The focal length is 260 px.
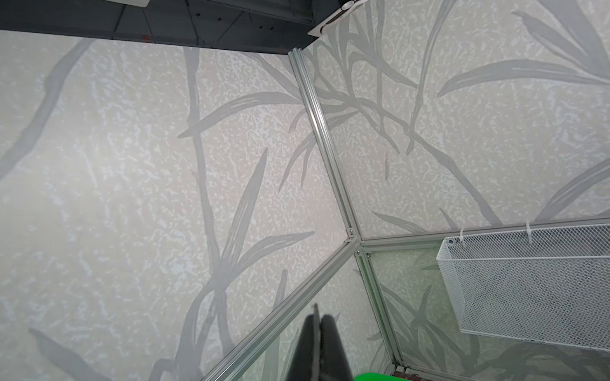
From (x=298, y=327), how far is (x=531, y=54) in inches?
28.07

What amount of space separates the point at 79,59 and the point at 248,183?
1.074ft

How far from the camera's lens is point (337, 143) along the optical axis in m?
0.769

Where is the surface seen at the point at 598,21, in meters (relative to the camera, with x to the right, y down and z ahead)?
(0.481, -0.260, 0.389)

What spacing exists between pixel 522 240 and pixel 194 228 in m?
0.656

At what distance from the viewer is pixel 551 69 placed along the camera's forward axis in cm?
44.0

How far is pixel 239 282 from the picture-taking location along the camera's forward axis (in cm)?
54.3

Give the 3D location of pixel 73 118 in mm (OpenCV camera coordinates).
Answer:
(-331, -98, 393)

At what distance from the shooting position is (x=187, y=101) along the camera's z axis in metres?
0.516

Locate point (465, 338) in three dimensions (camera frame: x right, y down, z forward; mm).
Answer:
(441, 376, 701)

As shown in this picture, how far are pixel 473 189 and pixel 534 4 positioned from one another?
1.128ft

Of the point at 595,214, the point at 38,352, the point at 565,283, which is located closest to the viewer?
the point at 38,352

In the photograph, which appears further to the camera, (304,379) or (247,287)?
(247,287)

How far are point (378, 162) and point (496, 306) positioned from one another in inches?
15.64

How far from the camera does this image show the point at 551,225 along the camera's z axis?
0.489m

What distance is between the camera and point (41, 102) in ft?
1.222

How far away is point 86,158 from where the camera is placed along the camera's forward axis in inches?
15.69

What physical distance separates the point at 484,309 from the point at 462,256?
0.111 m

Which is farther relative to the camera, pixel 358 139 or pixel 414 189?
pixel 358 139

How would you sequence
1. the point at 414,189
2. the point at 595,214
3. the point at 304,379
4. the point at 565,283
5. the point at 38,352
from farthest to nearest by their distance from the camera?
the point at 414,189, the point at 595,214, the point at 565,283, the point at 38,352, the point at 304,379

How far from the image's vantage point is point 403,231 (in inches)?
28.45

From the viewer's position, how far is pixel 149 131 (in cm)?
46.2

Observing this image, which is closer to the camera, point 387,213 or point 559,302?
point 559,302
